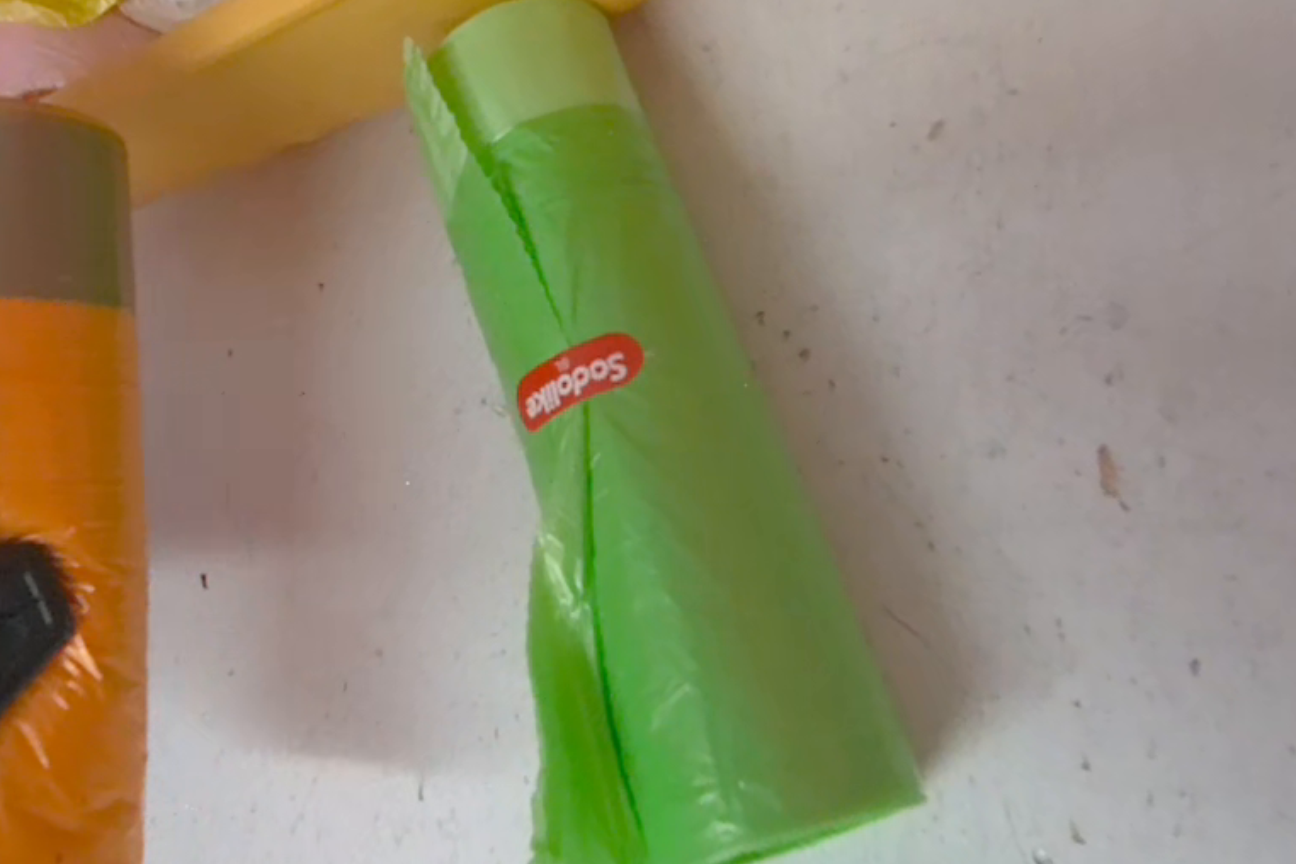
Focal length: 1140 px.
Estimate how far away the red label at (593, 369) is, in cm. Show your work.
Actual size ~ 2.3 cm
Opposite edges: (520, 407), (640, 345)
Apparent size = sqrt((640 - 520)**2 + (407 - 345)**2) = 135 px
Depth = focal length * actual size / apparent size = 1140 * 2.3 / 135 = 19.4 cm
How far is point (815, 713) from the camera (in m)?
0.167
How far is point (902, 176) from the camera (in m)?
0.206
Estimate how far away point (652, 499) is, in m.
0.183
